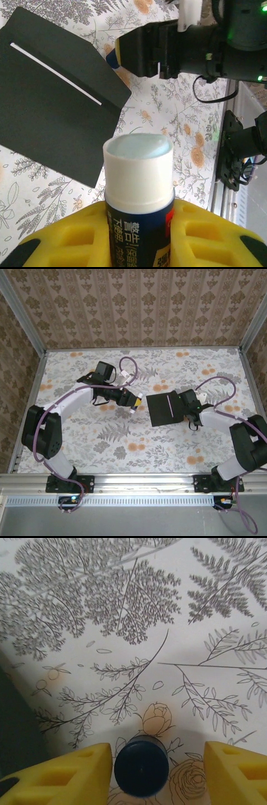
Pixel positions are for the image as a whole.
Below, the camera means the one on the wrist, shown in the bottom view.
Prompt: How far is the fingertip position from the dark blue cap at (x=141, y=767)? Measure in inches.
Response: 0.4

